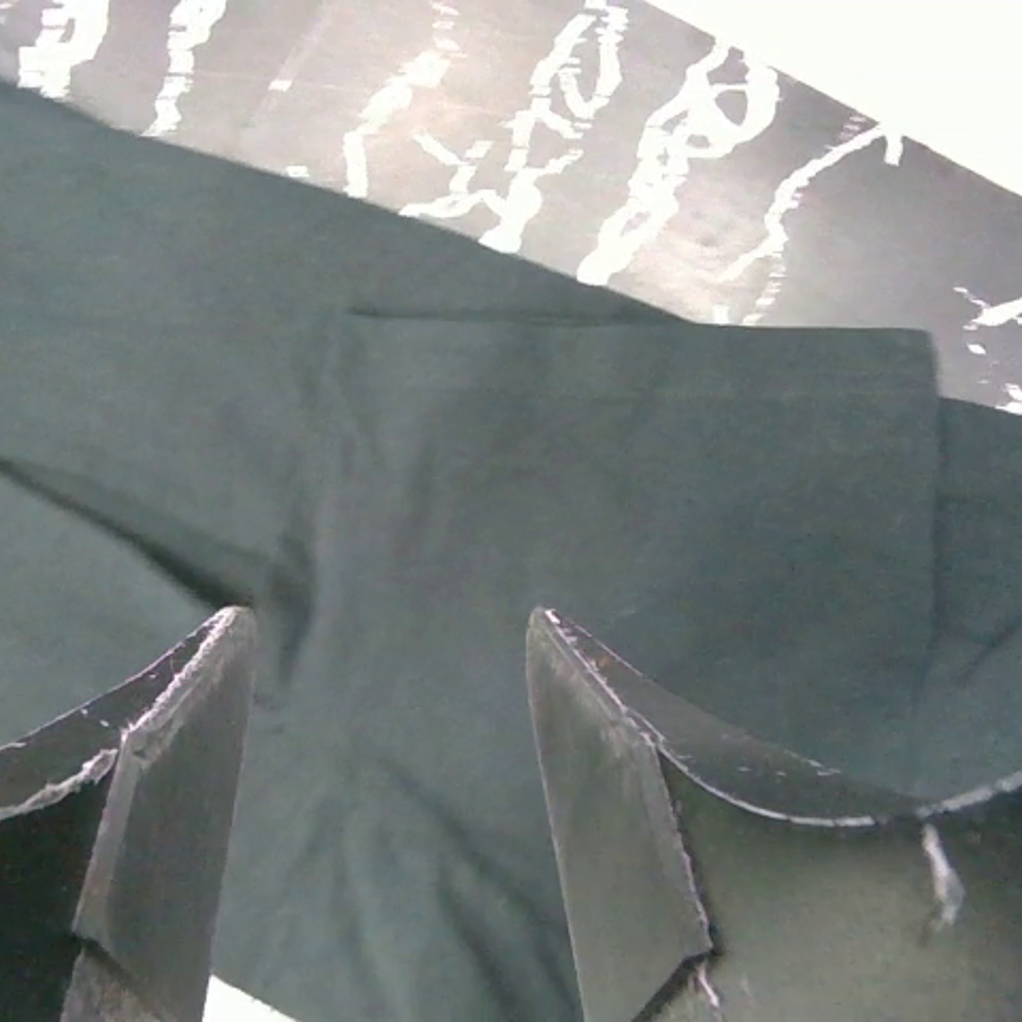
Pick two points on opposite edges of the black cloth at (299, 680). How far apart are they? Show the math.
Actual size ~ 25.5 cm
Opposite edges: (217, 959), (433, 231)
Apparent size = sqrt((433 - 217)**2 + (959 - 231)**2) = 759 px
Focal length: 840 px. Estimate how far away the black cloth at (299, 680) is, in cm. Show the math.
Depth = focal length * actual size / apparent size = 840 * 25.5 / 759 = 28.2 cm
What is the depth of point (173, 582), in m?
0.286
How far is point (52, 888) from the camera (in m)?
0.064
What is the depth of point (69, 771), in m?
0.080
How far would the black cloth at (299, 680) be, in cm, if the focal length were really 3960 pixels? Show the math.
Depth = focal length * actual size / apparent size = 3960 * 25.5 / 759 = 133.0 cm
